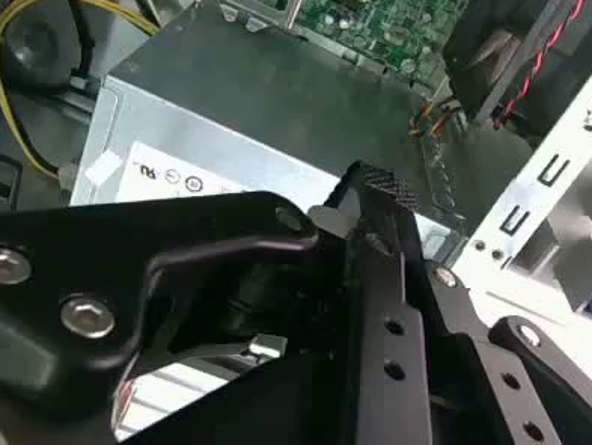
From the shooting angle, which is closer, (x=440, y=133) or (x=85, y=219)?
(x=85, y=219)

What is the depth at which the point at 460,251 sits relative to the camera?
8.55 inches

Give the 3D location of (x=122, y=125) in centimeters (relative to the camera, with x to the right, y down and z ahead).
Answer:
(-6.1, -3.4, 21.6)

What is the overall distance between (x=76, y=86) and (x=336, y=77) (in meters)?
0.166

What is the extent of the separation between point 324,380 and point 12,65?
13.55 inches

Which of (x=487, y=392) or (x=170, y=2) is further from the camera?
(x=170, y=2)

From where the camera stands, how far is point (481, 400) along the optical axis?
8.7 centimetres

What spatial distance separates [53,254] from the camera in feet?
0.264

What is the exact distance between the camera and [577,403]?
98 mm

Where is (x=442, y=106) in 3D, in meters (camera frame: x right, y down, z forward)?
(0.075, -0.060, 0.306)

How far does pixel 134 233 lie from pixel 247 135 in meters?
0.129

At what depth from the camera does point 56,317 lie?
71 mm

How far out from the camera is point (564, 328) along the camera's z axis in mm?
444

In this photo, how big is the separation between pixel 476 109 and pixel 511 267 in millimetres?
243

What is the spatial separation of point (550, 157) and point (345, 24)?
0.542 feet

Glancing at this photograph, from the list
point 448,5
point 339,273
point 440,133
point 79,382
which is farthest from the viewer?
point 448,5

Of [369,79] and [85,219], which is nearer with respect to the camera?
[85,219]

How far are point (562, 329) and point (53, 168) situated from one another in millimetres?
369

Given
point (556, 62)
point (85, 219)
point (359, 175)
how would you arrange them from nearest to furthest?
point (85, 219)
point (359, 175)
point (556, 62)

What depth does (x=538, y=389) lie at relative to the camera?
102mm

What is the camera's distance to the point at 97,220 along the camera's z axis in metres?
0.091

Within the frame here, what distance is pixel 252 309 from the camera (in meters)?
0.107

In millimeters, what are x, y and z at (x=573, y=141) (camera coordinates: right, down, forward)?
(89, -26, 186)
